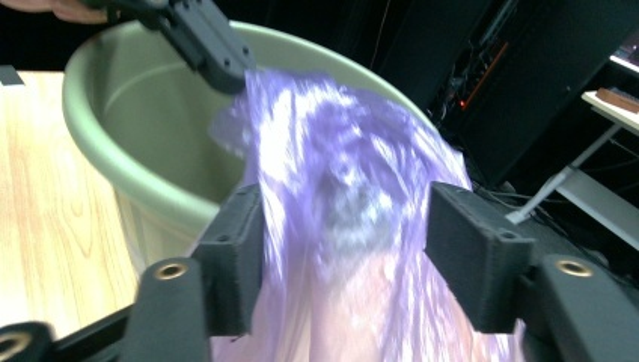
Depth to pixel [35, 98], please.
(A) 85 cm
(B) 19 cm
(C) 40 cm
C
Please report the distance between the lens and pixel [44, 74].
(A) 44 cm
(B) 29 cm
A
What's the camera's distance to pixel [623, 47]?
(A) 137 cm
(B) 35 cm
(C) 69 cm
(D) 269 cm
A
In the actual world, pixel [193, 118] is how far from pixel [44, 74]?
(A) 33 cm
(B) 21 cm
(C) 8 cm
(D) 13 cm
A
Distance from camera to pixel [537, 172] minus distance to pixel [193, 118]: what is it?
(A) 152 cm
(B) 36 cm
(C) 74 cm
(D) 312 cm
A
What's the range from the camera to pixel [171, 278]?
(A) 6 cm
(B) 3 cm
A
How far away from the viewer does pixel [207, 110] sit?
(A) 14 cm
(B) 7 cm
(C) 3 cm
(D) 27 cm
D
